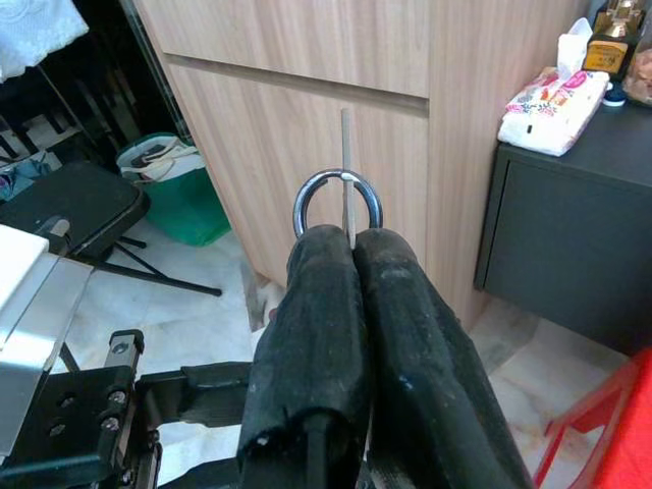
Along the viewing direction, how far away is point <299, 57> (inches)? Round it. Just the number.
21
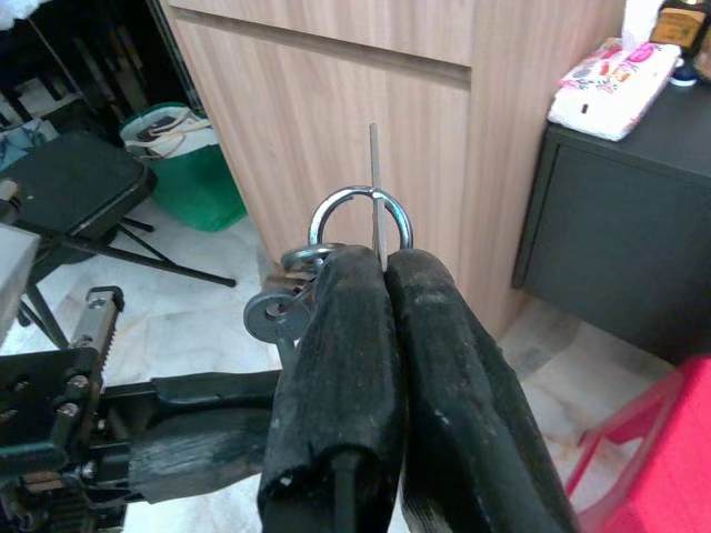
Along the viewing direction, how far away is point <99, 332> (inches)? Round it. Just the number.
6
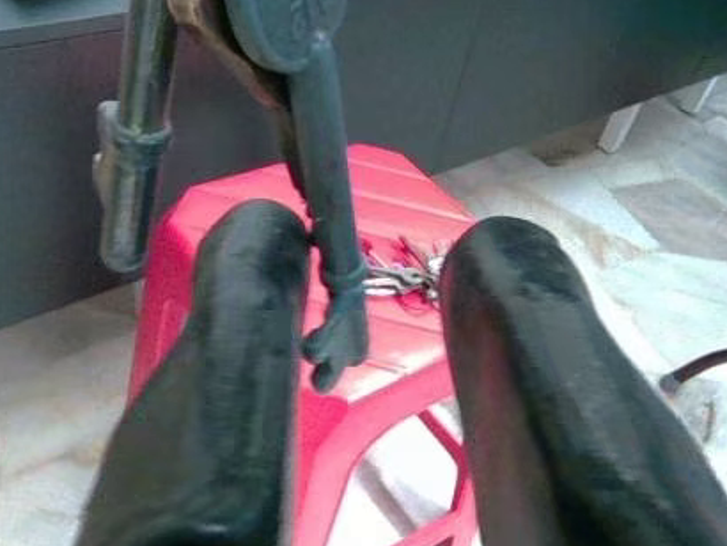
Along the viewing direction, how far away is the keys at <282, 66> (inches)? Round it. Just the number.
4
